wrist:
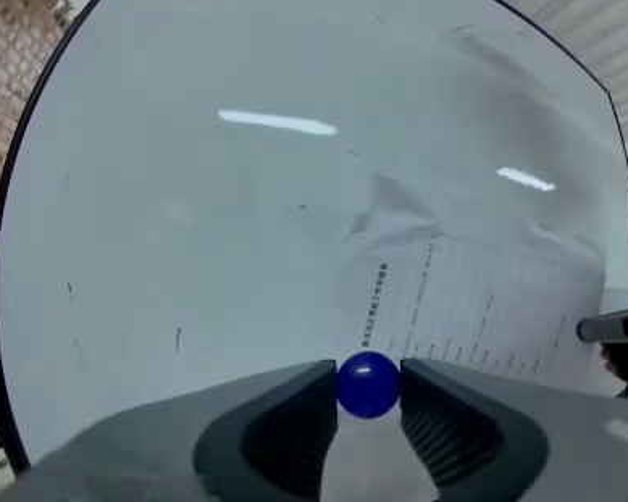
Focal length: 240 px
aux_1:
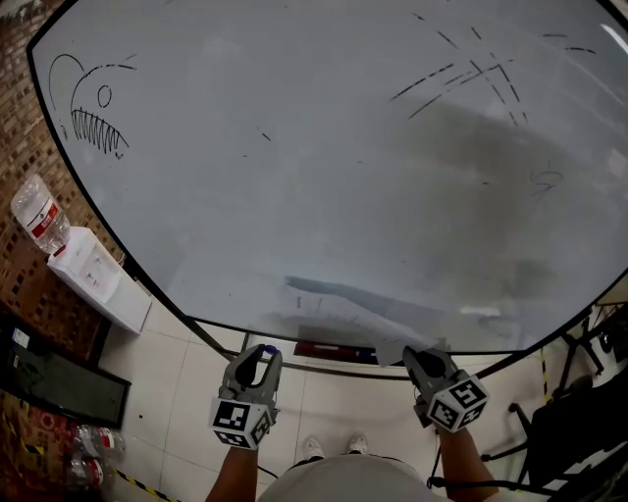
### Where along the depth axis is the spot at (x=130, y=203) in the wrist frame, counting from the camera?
19.3 centimetres.

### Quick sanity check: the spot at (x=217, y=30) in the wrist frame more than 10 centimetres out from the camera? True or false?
True.

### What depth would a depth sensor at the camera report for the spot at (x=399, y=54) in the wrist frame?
22.2 centimetres.

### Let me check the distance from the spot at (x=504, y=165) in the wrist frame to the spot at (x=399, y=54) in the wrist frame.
19.0 centimetres.

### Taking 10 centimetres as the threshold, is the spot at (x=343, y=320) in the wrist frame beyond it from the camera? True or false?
True.

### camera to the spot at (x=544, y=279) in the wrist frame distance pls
23.8 centimetres.

